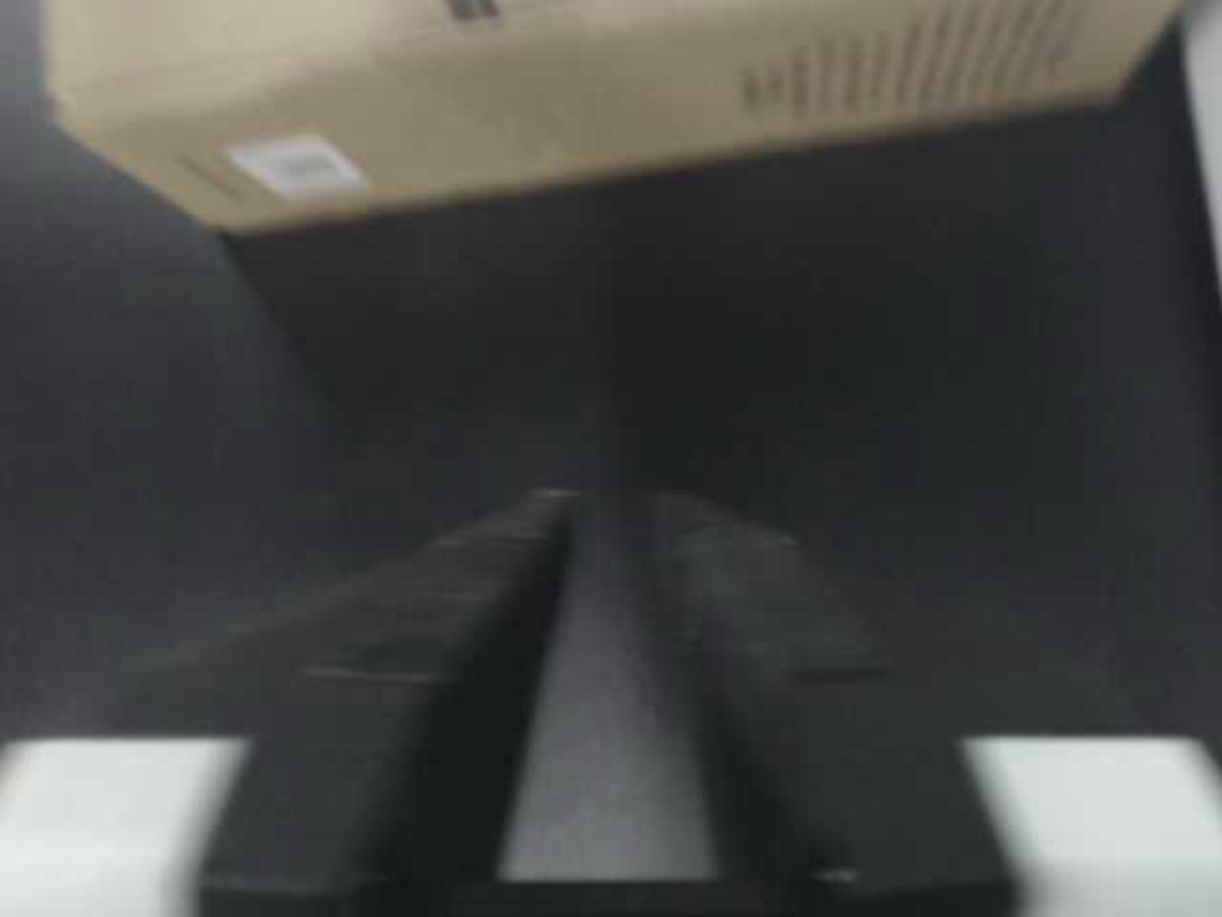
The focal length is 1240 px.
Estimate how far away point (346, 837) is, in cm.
8.1
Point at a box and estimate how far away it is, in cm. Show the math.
Position in the image: (270, 113)
Edge pixels: (56, 115), (997, 115)
Apparent size = 997 - 56 = 941 px
Real size: about 19.0 cm
Depth = focal length * real size / apparent size = 1240 * 19.0 / 941 = 25.0 cm
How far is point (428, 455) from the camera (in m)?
0.276
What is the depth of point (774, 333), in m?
0.269
